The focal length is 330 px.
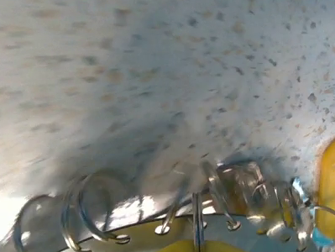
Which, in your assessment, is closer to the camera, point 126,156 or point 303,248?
point 126,156

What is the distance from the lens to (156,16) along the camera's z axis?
0.326ft

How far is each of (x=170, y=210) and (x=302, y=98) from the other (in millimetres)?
64

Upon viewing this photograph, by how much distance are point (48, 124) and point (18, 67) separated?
0.02 metres

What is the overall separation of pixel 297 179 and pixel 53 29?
10.2cm

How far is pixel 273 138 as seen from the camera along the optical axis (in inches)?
4.70

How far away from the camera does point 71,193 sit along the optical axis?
11.6 centimetres

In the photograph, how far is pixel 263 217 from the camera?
0.13 metres

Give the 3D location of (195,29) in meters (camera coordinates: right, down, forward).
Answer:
(0.009, -0.030, 0.102)

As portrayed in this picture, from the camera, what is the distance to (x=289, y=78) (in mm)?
112

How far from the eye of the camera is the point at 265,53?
0.11 m

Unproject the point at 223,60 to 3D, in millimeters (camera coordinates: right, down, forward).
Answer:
(18, -21, 107)

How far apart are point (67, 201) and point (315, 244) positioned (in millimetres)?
105

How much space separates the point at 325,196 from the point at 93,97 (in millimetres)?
99

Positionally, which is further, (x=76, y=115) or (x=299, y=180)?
(x=299, y=180)

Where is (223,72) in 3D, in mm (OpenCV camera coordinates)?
(19, -18, 108)

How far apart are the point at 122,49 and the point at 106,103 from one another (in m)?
0.02

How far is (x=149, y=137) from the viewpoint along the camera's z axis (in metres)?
0.11

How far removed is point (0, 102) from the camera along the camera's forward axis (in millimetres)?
103

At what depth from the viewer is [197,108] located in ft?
0.36
